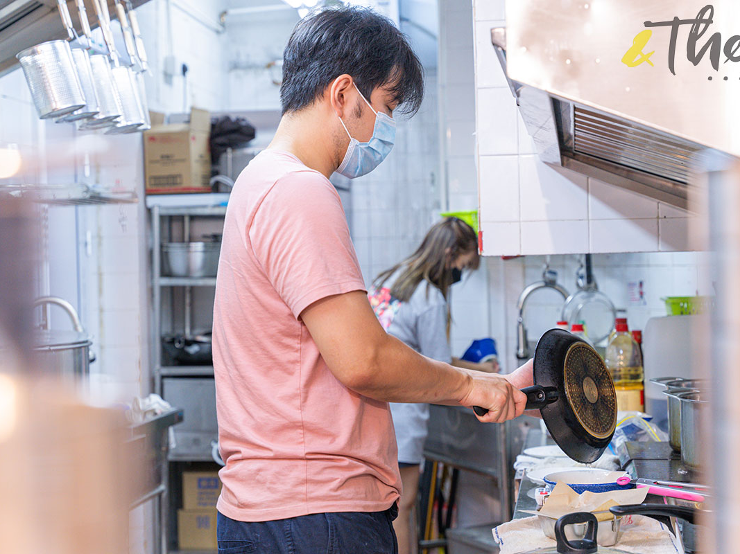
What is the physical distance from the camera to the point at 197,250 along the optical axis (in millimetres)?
4005

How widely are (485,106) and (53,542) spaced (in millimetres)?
2014

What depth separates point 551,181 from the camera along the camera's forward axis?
88.0 inches

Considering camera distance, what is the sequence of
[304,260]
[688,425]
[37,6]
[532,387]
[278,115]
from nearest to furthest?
[304,260] → [532,387] → [688,425] → [37,6] → [278,115]

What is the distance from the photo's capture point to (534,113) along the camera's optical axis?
4.57ft

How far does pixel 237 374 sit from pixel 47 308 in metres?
0.74

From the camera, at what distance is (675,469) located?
1656 mm

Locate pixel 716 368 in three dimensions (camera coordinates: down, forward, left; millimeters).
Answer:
(48, 402, -182)

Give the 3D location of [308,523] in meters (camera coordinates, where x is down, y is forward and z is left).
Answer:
(0.37, 1.15, 0.09)

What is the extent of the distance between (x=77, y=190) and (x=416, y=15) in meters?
3.29

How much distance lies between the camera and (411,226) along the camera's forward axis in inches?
201

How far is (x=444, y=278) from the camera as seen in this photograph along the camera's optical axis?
10.5 feet

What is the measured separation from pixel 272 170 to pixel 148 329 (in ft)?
10.8

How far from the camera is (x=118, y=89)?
2347 mm

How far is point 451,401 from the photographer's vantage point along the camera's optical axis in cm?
128

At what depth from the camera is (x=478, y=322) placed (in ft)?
13.6

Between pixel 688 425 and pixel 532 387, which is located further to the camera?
pixel 688 425

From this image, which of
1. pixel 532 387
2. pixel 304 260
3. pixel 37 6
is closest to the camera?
pixel 304 260

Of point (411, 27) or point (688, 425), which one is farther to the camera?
point (411, 27)

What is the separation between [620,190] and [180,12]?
3.34 meters

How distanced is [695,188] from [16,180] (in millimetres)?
382

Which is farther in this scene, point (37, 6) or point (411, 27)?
point (411, 27)

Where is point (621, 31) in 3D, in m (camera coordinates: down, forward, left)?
(-0.37, 1.14, -0.37)
